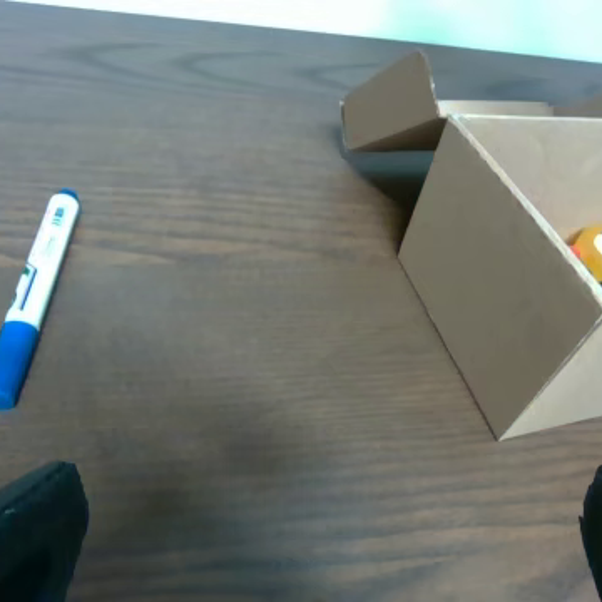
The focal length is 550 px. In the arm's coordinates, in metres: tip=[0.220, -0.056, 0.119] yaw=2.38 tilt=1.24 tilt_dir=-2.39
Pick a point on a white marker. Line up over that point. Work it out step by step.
White marker: at (19, 333)
Where the gripper would land: below the image
Offset right in the image: about -0.118 m
Offset up in the image: about 0.115 m
Image right, in the arm's axes = (cos(yaw), sin(yaw)) = (cos(2.38), sin(2.38)) = (-0.724, 0.690)
Image up, in the arm's axes = (-sin(yaw), cos(yaw)) = (-0.690, -0.724)
Move = offset right * image right + offset up * image up = -0.118 * (-0.724, 0.690) + 0.115 * (-0.690, -0.724) = (0.006, -0.165) m
Goal = tip + move = (0.220, -0.056) + (0.006, -0.165) = (0.226, -0.221) m
Length of the move = sqrt(0.006^2 + (-0.165)^2) = 0.165 m
Already lined up (within 0.02 m)? 0.165 >= 0.02, so no
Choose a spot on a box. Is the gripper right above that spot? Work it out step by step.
Box: at (535, 176)
Where the gripper would land: below the image
Offset right in the image: about 0.145 m
Offset up in the image: about 0.256 m
Image right, in the arm's axes = (cos(yaw), sin(yaw)) = (cos(2.38), sin(2.38)) = (-0.724, 0.690)
Image up, in the arm's axes = (-sin(yaw), cos(yaw)) = (-0.690, -0.724)
Move = offset right * image right + offset up * image up = 0.145 * (-0.724, 0.690) + 0.256 * (-0.690, -0.724) = (-0.282, -0.085) m
Goal = tip + move = (0.220, -0.056) + (-0.282, -0.085) = (-0.062, -0.141) m
Length of the move = sqrt((-0.282)^2 + (-0.085)^2) = 0.295 m
Lined up (within 0.02 m)? 0.295 >= 0.02, so no
